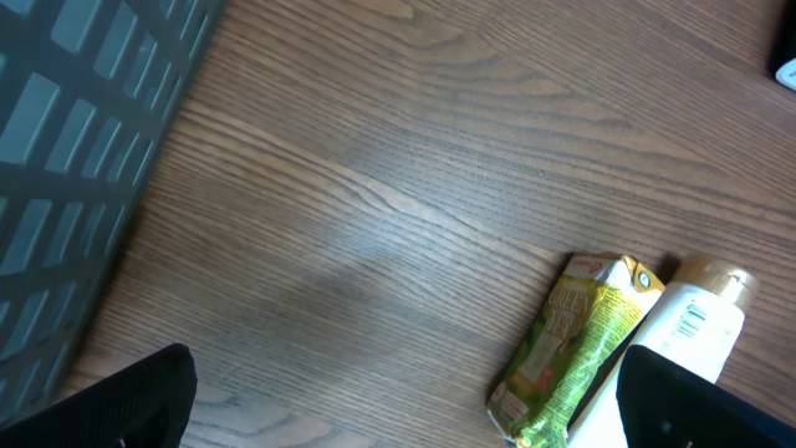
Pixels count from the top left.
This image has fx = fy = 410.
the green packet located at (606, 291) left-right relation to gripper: Right
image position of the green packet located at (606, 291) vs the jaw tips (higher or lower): Higher
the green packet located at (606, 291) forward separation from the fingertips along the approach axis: 13.0 cm
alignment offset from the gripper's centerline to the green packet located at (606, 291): Right 12.5 cm, then down 7.1 cm
